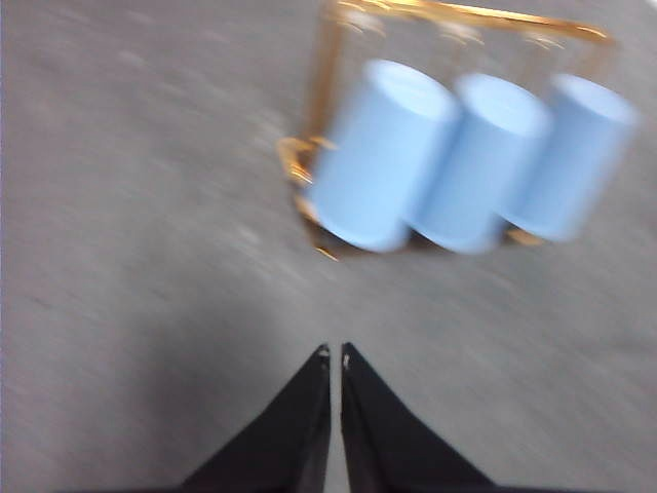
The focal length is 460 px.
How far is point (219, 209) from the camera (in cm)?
39.3
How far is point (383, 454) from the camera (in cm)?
7.4
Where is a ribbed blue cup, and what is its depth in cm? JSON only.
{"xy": [391, 133], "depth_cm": 28.8}
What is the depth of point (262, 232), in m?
0.390
